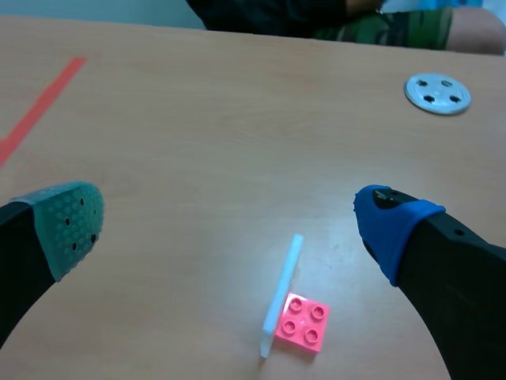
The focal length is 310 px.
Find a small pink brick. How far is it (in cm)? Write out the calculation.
Position in the image: (303, 320)
Edges: (295, 346), (311, 300)
Span in the image = √((311 - 295)² + (346 - 300)²) = 49 px
True span ≈ 3.2 cm
Distance from the camera = focal length · true span / span in the image = 310 · 3.2 / 49 = 20.2 cm
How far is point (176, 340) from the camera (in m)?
0.229
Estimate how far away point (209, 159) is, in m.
0.328
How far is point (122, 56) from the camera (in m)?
0.434
